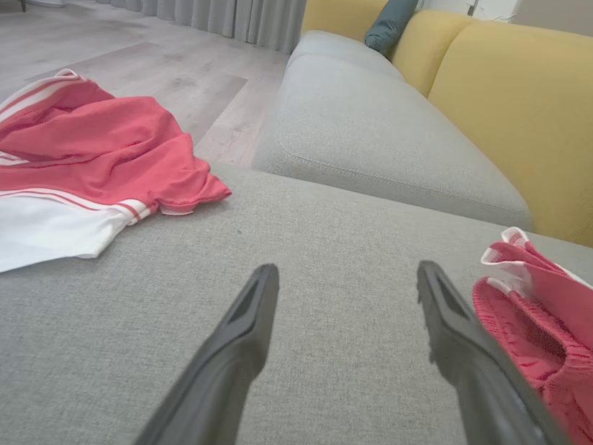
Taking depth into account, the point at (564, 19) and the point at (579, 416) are sixty-two inches apart.
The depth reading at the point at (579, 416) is seven inches.
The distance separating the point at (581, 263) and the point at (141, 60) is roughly ninety-two inches.
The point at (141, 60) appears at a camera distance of eighty-four inches.
